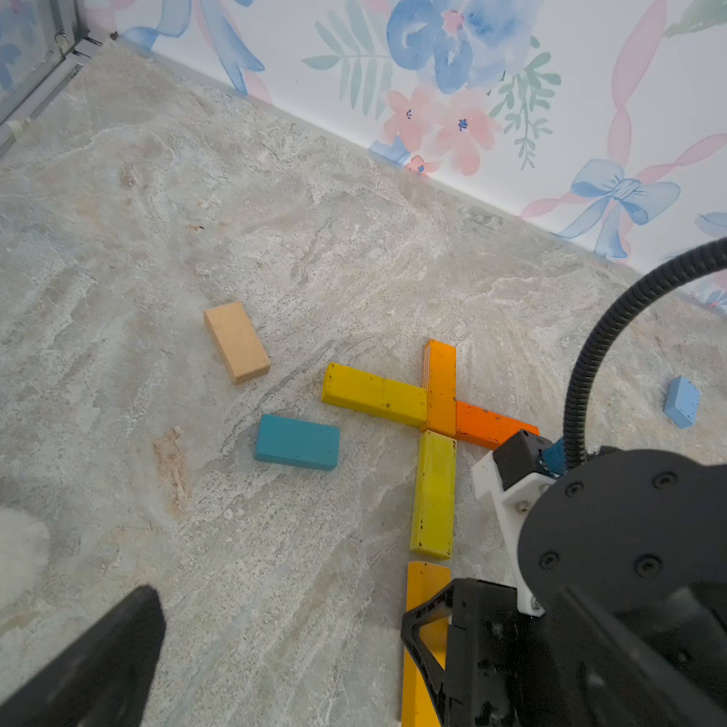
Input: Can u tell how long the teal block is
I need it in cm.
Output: 5.9
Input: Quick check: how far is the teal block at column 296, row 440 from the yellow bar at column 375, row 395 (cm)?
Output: 7.6
